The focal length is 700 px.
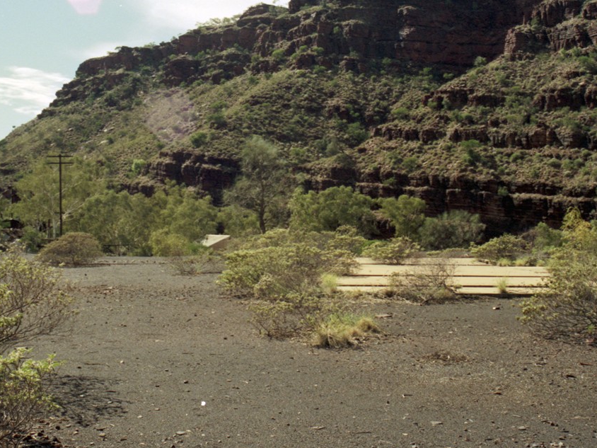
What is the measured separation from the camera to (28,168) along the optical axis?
59.0m

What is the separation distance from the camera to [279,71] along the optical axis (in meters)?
75.1

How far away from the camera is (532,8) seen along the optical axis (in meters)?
77.9

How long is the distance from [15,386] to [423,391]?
4.11 metres

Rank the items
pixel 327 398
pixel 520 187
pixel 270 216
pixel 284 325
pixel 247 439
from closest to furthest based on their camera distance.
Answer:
pixel 247 439, pixel 327 398, pixel 284 325, pixel 270 216, pixel 520 187

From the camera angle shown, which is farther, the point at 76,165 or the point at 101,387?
the point at 76,165

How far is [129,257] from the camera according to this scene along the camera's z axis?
88.1ft

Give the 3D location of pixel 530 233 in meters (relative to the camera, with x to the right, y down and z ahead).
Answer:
(16.79, 0.74, 51.71)

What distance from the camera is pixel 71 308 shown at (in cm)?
1195

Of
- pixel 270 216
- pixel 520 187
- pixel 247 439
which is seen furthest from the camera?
pixel 520 187

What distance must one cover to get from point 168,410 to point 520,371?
4156 millimetres

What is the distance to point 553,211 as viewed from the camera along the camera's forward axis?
170 ft

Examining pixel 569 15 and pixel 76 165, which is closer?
pixel 76 165

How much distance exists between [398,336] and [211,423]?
4.98 m

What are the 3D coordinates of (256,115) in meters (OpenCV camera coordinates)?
(-3.86, -9.84, 63.92)

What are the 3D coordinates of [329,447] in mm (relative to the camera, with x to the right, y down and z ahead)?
(241, 1719, 5334)

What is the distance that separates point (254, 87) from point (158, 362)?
212ft

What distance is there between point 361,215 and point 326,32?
134 feet

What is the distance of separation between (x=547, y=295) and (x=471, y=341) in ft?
4.36

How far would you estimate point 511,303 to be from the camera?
13759 millimetres

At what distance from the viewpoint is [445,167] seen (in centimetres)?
5770

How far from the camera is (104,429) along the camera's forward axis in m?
5.56
